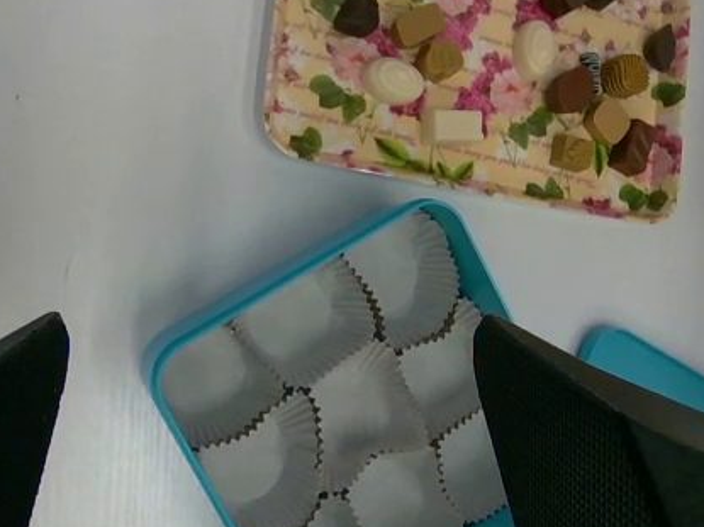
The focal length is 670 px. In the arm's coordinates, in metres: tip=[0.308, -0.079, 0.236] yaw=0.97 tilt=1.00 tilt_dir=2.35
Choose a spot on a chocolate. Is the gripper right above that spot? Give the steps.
Chocolate: at (631, 151)
Spot straight below the gripper: (157, 325)
Offset right in the image ≈ 0.306 m
Offset up in the image ≈ 0.113 m
Image right, in the arm's axes = (cos(yaw), sin(yaw)) = (cos(0.97), sin(0.97)) = (0.565, 0.825)
Image up, in the arm's axes = (-sin(yaw), cos(yaw)) = (-0.825, 0.565)
Move = offset right · image right + offset up · image up = 0.306 · (0.565, 0.825) + 0.113 · (-0.825, 0.565) = (0.080, 0.316) m
New position = tip + move = (0.308, -0.079) + (0.080, 0.316) = (0.388, 0.237) m
Length of the move = √(0.080² + 0.316²) = 0.326 m
Lined up (within 0.02 m)? 0.326 ≥ 0.02, so no
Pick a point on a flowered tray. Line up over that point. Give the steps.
Flowered tray: at (335, 126)
Spot straight below the gripper: (157, 325)
Offset right in the image ≈ 0.101 m
Offset up in the image ≈ 0.115 m
Image right, in the arm's axes = (cos(yaw), sin(yaw)) = (cos(0.97), sin(0.97)) = (0.565, 0.825)
Image up, in the arm's axes = (-sin(yaw), cos(yaw)) = (-0.825, 0.565)
Move = offset right · image right + offset up · image up = 0.101 · (0.565, 0.825) + 0.115 · (-0.825, 0.565) = (-0.038, 0.148) m
New position = tip + move = (0.308, -0.079) + (-0.038, 0.148) = (0.270, 0.069) m
Length of the move = √((-0.038)² + 0.148²) = 0.153 m
Lined up already (within 0.02 m)? 0.153 ≥ 0.02, so no
